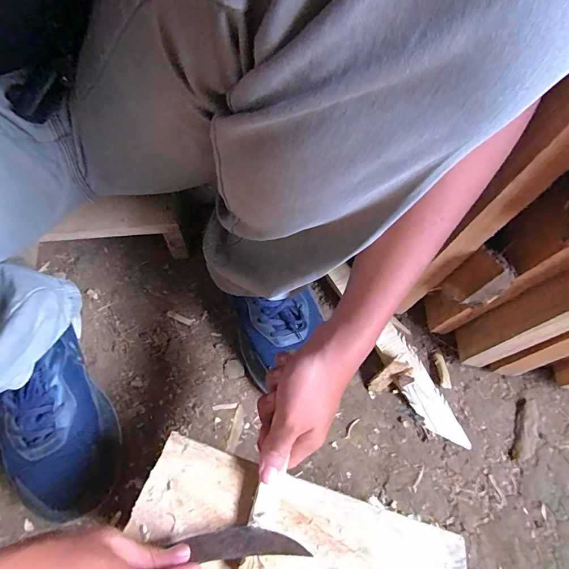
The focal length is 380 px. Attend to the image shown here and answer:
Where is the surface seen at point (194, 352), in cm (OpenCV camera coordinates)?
(-11.9, 8.9, 50.0)

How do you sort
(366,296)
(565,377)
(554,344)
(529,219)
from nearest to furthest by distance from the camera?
(366,296) < (529,219) < (554,344) < (565,377)

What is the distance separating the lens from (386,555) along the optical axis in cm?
31.0

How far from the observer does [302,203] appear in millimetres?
187

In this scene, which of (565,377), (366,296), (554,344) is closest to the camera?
(366,296)

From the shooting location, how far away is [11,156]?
29.4 centimetres

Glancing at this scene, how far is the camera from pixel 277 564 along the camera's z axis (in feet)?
0.975

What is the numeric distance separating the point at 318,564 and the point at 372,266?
0.782 ft

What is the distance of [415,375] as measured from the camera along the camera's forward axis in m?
0.475

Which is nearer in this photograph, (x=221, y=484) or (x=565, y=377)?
(x=221, y=484)

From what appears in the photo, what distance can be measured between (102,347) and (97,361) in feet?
0.061

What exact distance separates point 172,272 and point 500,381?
0.476 m

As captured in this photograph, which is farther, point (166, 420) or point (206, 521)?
point (166, 420)

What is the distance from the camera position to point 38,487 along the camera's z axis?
382 mm

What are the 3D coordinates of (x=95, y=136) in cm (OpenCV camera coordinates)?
(-16.1, -12.6, 32.3)

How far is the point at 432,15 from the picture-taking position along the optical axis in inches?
3.96

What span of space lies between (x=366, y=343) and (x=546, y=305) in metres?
0.243

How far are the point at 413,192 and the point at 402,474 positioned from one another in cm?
39.3

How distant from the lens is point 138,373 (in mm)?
486

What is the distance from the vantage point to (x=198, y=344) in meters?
0.506

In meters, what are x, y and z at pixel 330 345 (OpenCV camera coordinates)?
(0.035, 0.047, 0.290)

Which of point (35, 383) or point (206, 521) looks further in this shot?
point (35, 383)

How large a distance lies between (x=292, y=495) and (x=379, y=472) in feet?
0.588
